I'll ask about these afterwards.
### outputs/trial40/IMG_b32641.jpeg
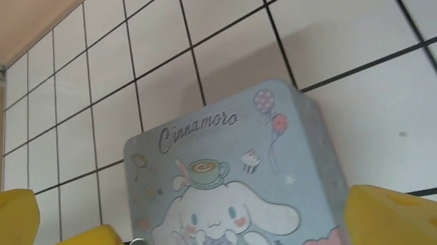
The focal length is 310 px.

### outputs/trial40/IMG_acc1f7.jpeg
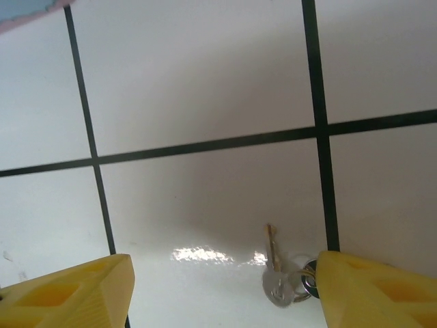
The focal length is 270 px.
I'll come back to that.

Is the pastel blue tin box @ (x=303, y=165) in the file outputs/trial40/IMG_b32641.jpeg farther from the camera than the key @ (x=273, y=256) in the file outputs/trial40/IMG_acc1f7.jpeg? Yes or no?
yes
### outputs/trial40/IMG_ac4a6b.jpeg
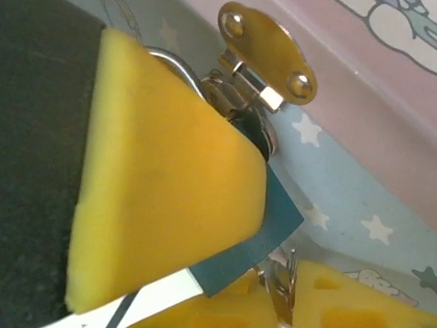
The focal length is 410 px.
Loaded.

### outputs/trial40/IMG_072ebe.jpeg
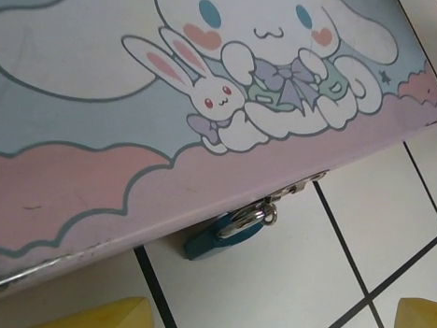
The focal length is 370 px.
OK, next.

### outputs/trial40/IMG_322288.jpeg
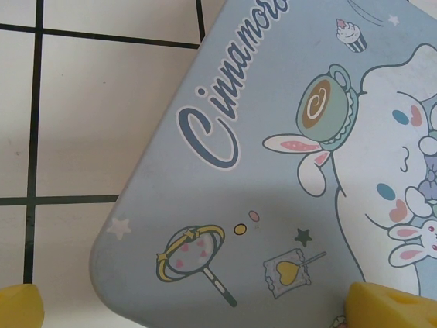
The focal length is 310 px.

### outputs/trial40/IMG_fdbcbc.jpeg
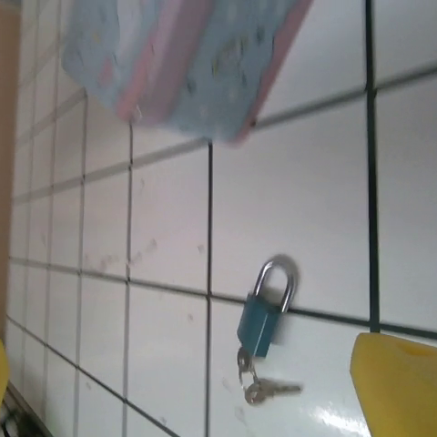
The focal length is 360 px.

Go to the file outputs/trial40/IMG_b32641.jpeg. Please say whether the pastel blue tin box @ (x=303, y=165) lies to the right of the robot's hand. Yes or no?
yes
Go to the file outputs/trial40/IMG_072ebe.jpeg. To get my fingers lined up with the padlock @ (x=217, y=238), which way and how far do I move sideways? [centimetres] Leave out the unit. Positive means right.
-2.1
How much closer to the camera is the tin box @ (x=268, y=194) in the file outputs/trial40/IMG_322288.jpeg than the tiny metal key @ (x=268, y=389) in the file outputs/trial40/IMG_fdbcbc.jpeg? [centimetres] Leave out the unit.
9.2
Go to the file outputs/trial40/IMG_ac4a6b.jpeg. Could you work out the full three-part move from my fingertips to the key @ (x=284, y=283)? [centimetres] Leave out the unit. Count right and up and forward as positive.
[0.0, 1.0, -0.8]
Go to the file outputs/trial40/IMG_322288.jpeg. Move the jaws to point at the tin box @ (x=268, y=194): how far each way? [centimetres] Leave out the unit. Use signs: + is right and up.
[2.3, 2.9]
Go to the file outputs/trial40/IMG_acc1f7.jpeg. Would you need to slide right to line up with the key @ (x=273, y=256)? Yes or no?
yes
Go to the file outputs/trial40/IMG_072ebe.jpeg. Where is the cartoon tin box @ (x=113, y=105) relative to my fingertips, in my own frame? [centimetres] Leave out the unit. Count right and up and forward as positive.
[-3.0, 5.5, -0.2]
